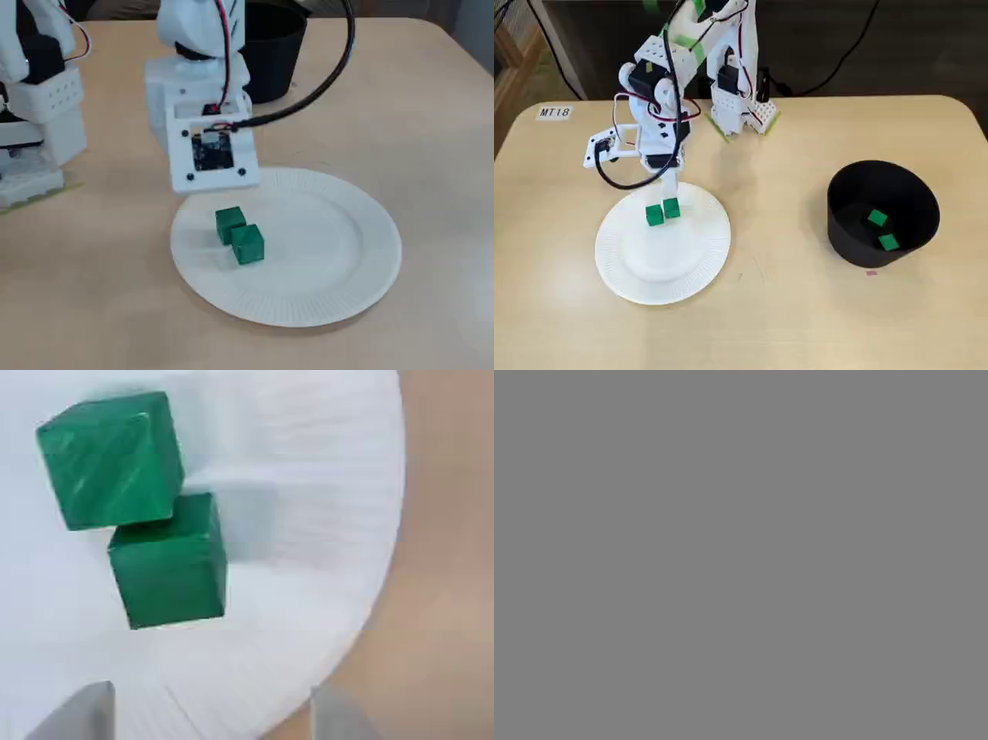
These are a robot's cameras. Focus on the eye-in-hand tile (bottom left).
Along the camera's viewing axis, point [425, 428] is 14.1 cm out.
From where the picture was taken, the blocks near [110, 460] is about 11.1 cm away.
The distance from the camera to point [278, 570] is 15.2 cm.
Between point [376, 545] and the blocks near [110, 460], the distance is 8.1 cm.
